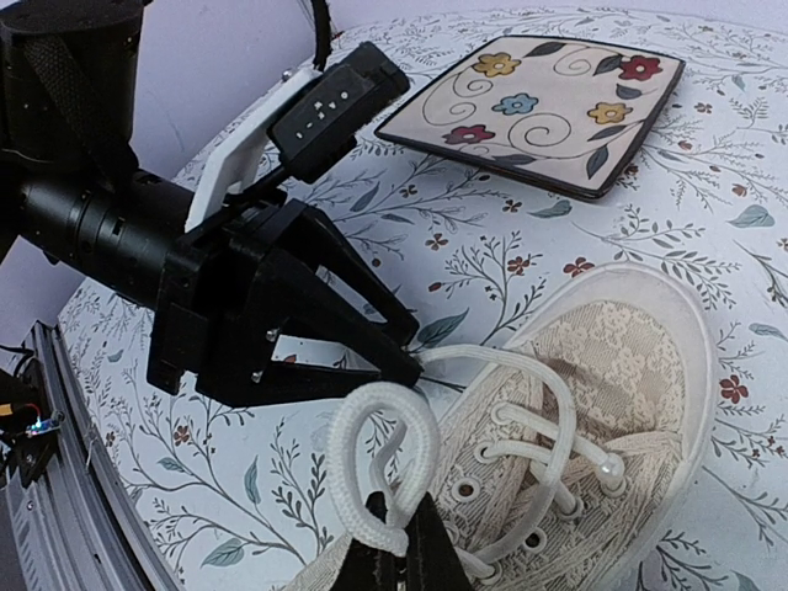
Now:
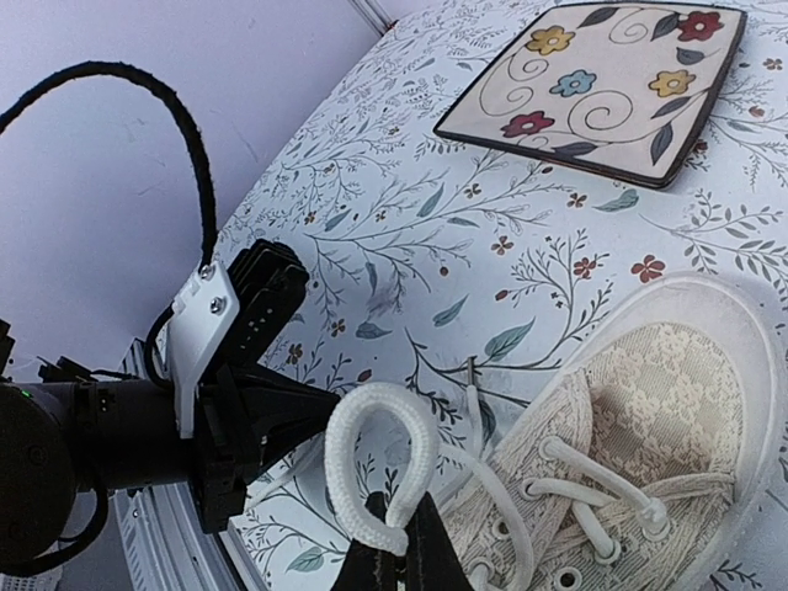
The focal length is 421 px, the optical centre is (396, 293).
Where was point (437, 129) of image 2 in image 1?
[378, 132]
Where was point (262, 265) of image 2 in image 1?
moved
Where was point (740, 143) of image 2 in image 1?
[668, 169]
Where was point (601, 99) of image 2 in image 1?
[541, 120]
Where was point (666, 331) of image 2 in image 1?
[609, 308]
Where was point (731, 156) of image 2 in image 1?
[660, 180]
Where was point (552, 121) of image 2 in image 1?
[492, 134]
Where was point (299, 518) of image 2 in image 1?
[215, 509]
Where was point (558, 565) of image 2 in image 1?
[522, 526]
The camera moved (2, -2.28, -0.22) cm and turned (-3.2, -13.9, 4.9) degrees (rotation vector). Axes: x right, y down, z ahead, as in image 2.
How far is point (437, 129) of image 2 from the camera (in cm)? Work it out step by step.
Same point in image 1: (378, 132)
Lens distortion: too large to triangulate
Depth by eye ≈ 33.1 cm
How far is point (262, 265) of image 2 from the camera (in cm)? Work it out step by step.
Same point in image 1: it moved, so can't triangulate
Depth by eye ≈ 15.9 cm
